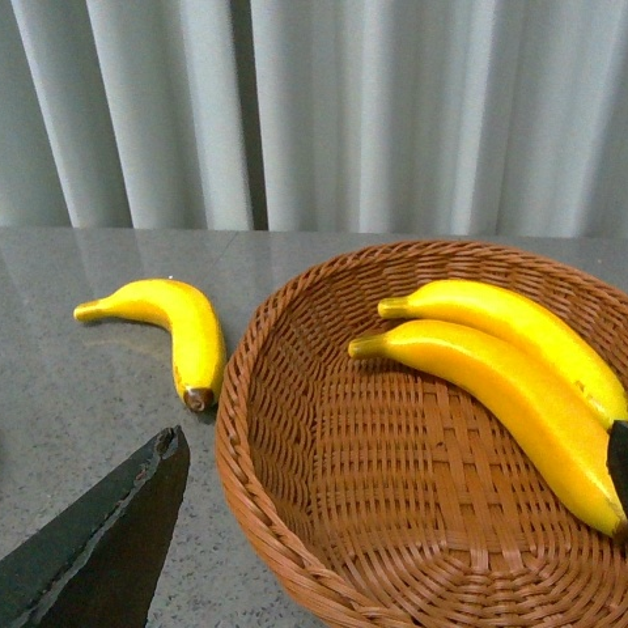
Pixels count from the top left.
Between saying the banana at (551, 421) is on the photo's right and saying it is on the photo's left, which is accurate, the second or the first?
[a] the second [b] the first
b

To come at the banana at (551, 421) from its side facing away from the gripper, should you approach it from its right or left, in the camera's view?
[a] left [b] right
b

